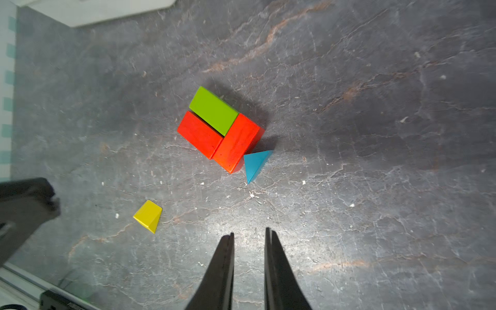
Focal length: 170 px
sideways and up-down end effector shift to the red block at (202, 136) (m; positive means right and up) = (-0.052, 0.008)
the green block at (216, 112) left-right offset from the gripper axis (m; count right as positive) = -0.035
camera depth of the blue triangle block at (255, 159) (m) = 0.197
the blue triangle block at (255, 159) lateral side vs the fingertips = right
Tool tip up/down in camera frame to the green block at (216, 112) = up
